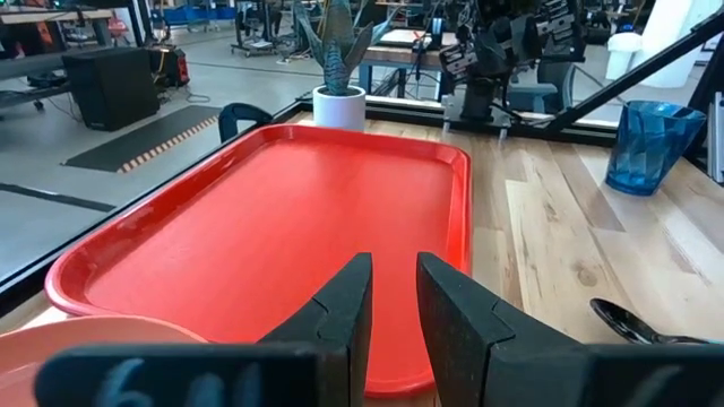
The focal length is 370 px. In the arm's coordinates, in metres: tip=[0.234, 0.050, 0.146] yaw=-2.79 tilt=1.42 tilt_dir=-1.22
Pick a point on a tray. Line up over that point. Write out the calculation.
Tray: pixel (284, 215)
Spot straight below the gripper: below the picture
Gap right in the picture ≈ -0.101 m
Gap up in the picture ≈ 0.287 m
Picture right, in the arm's axes = (cos(yaw), sin(yaw)) = (cos(-2.79), sin(-2.79)) = (-0.939, -0.344)
Picture up, in the arm's axes = (-sin(yaw), cos(yaw)) = (0.344, -0.939)
Move = gap right · picture right + gap up · picture up = -0.101 · (-0.939, -0.344) + 0.287 · (0.344, -0.939) = (0.194, -0.235) m
Target = tip + move = (0.234, 0.050) + (0.194, -0.235) = (0.428, -0.185) m
Length of the move = √(0.194² + (-0.235)²) = 0.305 m
Lined up already (within 0.02 m)? 0.305 ≥ 0.02, so no
